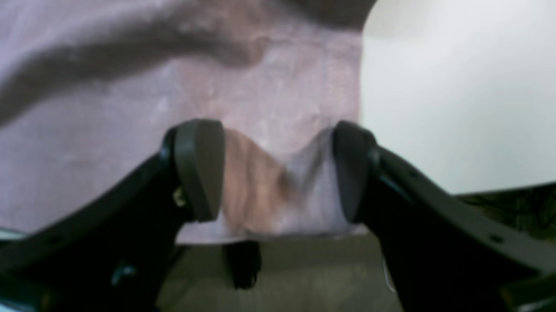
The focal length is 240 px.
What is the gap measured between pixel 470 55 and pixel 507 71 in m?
0.020

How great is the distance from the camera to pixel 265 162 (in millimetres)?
106

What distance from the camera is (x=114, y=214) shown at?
60mm

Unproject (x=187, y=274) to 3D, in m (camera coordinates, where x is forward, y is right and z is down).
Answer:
(0.936, -0.352, 0.463)

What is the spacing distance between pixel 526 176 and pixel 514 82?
0.150ft

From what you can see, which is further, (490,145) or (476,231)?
(490,145)

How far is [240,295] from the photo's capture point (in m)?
0.952

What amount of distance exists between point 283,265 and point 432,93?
0.947 m

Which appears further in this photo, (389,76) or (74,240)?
(389,76)

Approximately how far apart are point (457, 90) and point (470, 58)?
15mm

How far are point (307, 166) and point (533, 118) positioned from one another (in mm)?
112

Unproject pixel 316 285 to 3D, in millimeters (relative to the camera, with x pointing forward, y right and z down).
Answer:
(947, 150, 510)

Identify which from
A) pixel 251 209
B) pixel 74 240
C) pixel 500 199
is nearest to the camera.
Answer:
pixel 74 240

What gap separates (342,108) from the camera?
0.101 m

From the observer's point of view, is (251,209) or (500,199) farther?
(500,199)

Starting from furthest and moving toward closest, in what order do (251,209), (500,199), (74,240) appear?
(500,199) → (251,209) → (74,240)

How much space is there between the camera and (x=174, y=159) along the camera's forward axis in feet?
0.251

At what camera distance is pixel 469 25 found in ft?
0.354

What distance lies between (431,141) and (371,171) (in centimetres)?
5.8

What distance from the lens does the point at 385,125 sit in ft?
0.369

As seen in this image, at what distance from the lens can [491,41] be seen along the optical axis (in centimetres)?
10.9

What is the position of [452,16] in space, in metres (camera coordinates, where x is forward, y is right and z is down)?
(0.107, 0.079, -0.063)

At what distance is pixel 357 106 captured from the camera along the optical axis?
0.106 meters
